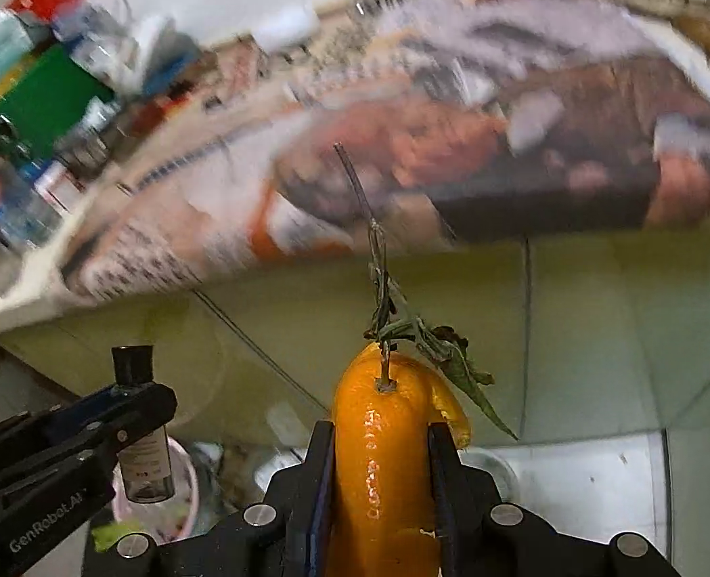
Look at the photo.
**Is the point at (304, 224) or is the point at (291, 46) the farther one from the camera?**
point at (291, 46)

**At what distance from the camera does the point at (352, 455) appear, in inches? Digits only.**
3.8

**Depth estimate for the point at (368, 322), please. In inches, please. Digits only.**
16.7

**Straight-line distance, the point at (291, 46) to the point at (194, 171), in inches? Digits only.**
12.3

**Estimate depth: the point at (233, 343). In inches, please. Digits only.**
20.0

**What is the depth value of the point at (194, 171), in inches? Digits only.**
16.5

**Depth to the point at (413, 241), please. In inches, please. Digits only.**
11.4

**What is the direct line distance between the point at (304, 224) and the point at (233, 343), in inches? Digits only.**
10.4

